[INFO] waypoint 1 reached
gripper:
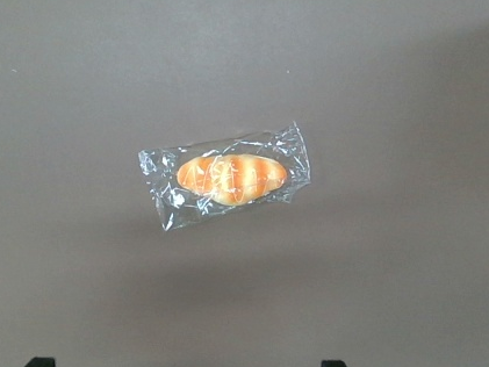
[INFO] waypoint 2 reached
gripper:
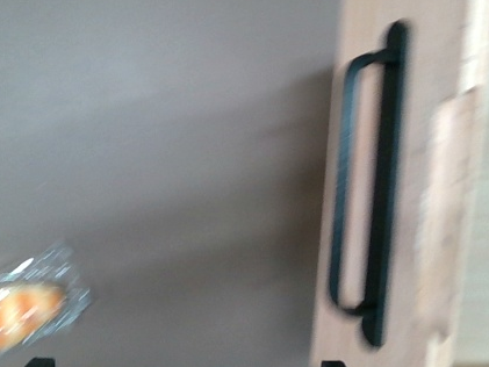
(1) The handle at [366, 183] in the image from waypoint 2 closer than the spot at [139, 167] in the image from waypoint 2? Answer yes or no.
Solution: yes
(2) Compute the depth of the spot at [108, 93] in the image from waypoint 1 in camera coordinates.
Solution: about 53.6cm
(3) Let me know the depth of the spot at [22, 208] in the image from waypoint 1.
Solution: about 55.0cm
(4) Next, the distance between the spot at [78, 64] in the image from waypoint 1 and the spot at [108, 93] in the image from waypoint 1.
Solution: about 4.8cm
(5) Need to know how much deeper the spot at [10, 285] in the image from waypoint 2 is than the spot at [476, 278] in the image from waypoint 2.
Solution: about 6.1cm
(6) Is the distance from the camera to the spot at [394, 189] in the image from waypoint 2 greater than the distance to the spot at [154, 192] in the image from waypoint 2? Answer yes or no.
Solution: no
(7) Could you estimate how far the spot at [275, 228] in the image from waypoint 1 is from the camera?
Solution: about 57.2cm
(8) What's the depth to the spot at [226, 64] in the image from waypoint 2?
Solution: about 50.5cm
